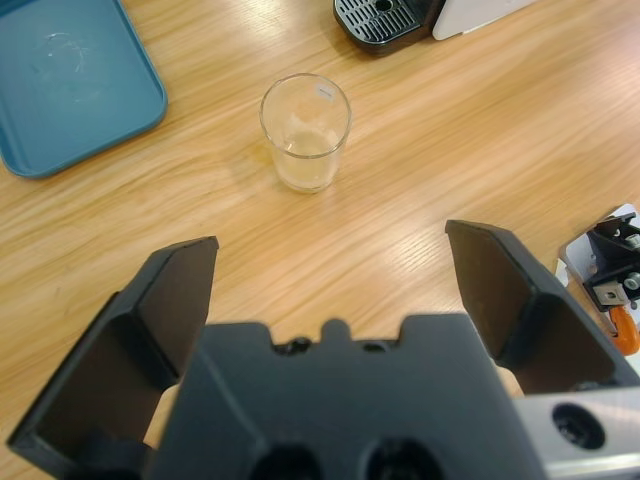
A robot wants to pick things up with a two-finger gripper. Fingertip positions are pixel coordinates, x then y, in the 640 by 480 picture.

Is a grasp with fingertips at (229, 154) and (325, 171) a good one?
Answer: No

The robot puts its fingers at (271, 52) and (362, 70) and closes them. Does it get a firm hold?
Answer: No

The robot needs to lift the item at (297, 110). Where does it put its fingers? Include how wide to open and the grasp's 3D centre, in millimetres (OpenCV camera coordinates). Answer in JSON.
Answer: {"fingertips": [[255, 122], [356, 129]], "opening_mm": 90, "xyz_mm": [-18, -118, 264]}

